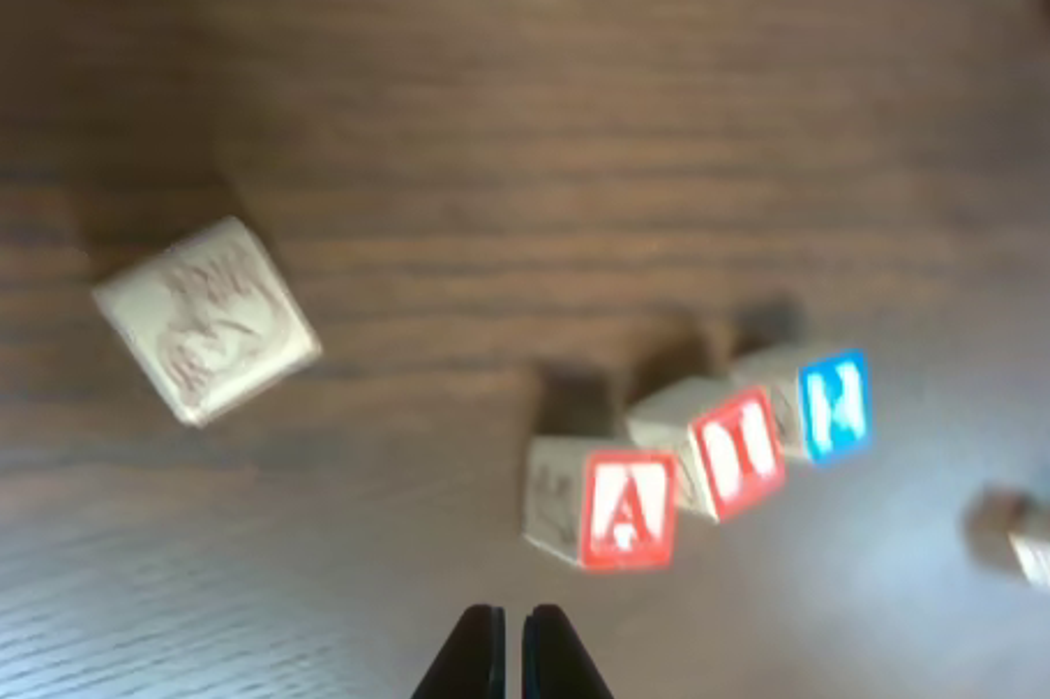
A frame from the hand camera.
What distance is the red-and-white block at 603,483 from the camera at? (in cm)
19.1
How wide is the red-and-white block at 603,483, so I know how far to open the claw? (in cm)
4.2
